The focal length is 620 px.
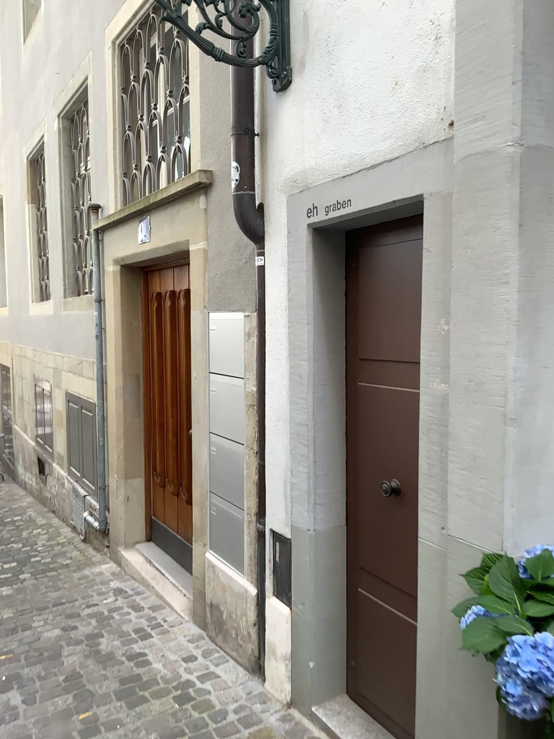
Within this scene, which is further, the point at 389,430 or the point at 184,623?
the point at 184,623

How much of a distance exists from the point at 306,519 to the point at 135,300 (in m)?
2.60

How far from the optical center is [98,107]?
4.89 meters

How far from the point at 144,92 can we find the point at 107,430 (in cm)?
244

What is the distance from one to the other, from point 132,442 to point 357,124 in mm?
3243

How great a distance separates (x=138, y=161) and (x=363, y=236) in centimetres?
239

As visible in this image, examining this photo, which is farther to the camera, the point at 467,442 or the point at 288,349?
the point at 288,349

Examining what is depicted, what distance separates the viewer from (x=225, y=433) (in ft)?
10.3

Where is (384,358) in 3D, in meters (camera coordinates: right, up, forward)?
(0.39, 0.03, 2.27)

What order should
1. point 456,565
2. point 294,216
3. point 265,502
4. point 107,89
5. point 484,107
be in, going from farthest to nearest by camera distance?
point 107,89, point 265,502, point 294,216, point 456,565, point 484,107

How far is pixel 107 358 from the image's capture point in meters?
4.70

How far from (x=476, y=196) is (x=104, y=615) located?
329 centimetres

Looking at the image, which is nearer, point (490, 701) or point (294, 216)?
point (490, 701)

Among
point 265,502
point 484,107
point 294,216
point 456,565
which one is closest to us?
point 484,107

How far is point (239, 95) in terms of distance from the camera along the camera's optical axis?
2.52 metres

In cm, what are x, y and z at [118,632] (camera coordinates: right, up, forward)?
(-90, -149, 348)

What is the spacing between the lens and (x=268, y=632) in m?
2.74

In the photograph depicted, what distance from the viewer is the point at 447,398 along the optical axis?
5.77 ft

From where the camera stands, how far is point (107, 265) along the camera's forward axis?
4.59 m

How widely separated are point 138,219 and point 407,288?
2413 millimetres

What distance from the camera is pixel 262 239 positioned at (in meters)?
2.63

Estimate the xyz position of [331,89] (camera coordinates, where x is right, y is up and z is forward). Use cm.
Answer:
(19, 97, 216)

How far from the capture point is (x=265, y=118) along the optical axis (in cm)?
252
